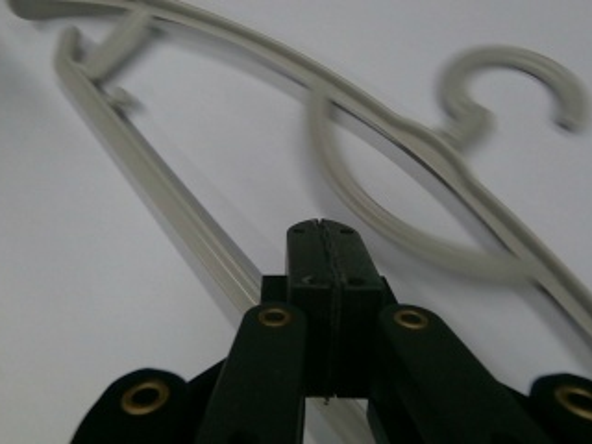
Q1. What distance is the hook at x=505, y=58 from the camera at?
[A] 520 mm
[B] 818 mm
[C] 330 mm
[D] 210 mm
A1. [D] 210 mm

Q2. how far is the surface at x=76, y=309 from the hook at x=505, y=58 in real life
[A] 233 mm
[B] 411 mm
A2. [A] 233 mm

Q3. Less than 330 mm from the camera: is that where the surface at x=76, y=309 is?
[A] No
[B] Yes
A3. [B] Yes

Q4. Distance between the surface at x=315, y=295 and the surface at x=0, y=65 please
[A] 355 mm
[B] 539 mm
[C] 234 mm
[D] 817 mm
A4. [C] 234 mm

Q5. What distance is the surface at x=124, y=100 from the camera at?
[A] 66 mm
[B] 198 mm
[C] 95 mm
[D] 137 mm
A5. [B] 198 mm

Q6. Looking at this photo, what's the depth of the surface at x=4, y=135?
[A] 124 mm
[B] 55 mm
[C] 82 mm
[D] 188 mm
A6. [D] 188 mm

